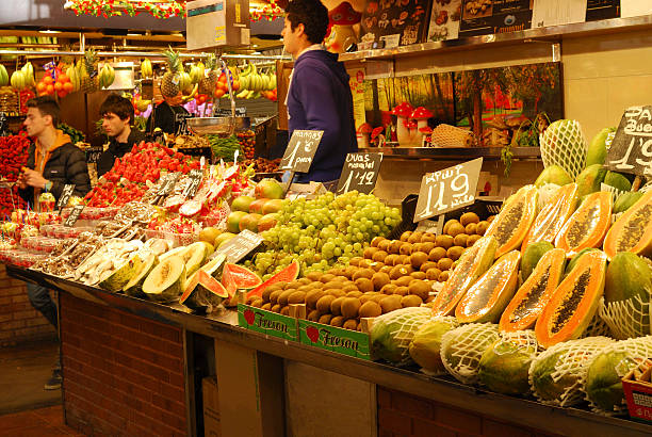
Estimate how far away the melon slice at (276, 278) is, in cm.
305.9
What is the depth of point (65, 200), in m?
5.609
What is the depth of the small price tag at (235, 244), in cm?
355.5
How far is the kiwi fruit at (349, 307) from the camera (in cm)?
243.0
